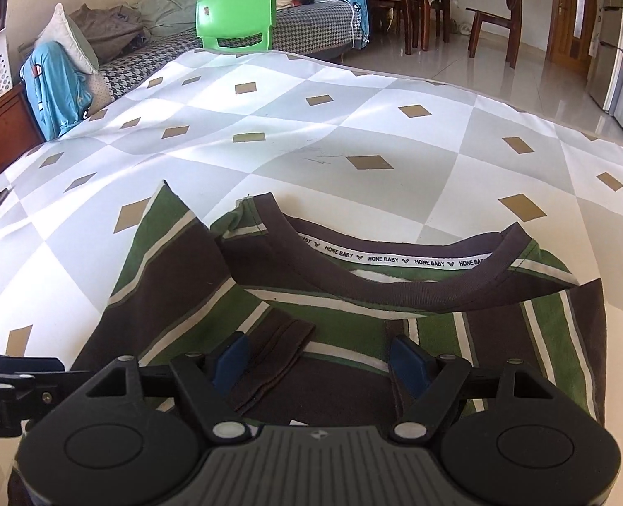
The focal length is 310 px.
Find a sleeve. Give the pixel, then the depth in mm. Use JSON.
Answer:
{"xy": [271, 352], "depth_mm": 157}

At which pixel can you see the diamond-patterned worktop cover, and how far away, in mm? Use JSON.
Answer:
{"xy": [358, 116], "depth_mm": 424}

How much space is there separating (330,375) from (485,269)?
116 mm

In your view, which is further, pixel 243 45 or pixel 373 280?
pixel 243 45

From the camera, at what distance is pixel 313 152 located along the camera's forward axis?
0.34 metres

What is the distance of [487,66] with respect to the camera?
1.69 meters

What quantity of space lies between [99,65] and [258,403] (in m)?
1.23

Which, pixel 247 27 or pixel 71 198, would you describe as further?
pixel 247 27

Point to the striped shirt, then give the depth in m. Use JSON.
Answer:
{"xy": [349, 323], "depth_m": 0.164}

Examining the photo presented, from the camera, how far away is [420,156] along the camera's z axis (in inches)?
13.14

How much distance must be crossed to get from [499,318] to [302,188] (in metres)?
0.19

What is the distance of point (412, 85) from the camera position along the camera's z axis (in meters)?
0.51

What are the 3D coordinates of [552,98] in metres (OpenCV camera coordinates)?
(1.547, -1.029, 1.349)

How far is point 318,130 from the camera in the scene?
0.40 m

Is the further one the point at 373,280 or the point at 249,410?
the point at 373,280

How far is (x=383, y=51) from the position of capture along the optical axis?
172.6 cm

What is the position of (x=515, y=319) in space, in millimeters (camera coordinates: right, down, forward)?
(118, 37, 148)

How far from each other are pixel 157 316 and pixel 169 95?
60.6cm

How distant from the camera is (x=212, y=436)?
0.172 ft

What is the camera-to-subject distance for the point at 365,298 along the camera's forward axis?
175mm
